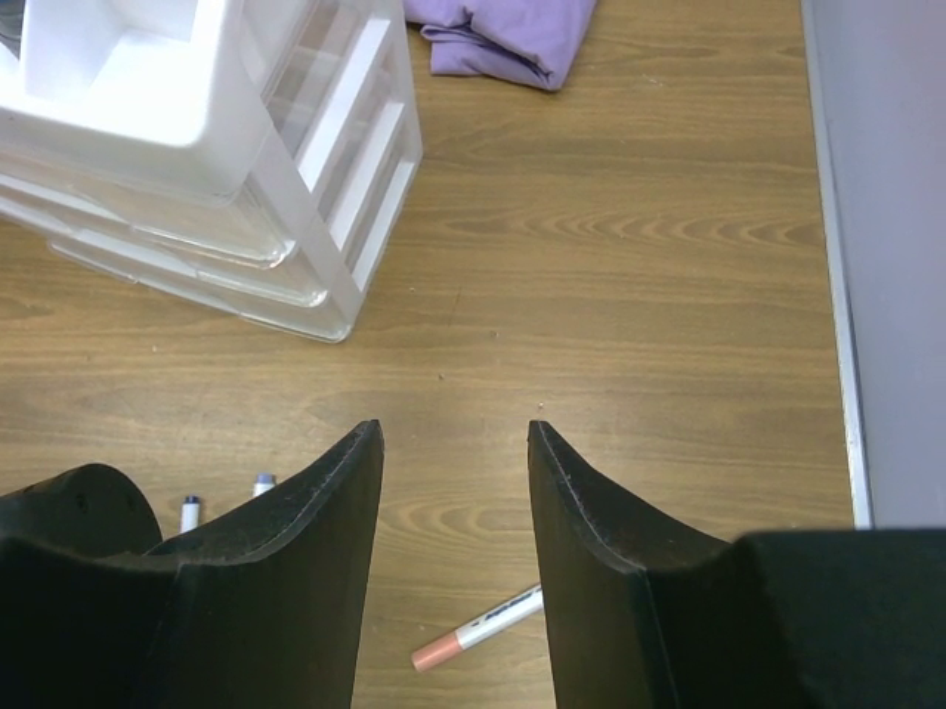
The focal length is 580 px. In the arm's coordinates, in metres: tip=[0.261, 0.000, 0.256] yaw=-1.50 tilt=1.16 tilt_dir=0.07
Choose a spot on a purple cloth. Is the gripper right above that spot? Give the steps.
Purple cloth: at (513, 40)
Going straight down, the gripper lands at: (470, 493)
Gap right in the image ~ 0.035 m
Gap up in the image ~ 0.324 m
Image right, in the arm's axes = (cos(yaw), sin(yaw)) = (cos(-1.50), sin(-1.50)) = (0.071, -0.997)
Image up, in the arm's axes = (-sin(yaw), cos(yaw)) = (0.997, 0.071)
Move = gap right * image right + gap up * image up = 0.035 * (0.071, -0.997) + 0.324 * (0.997, 0.071) = (0.326, -0.012) m
Target = tip + move = (0.261, 0.000) + (0.326, -0.012) = (0.587, -0.012) m
Distance to move = sqrt(0.326**2 + (-0.012)**2) = 0.326 m
Lined up (within 0.02 m)? 0.326 >= 0.02, so no
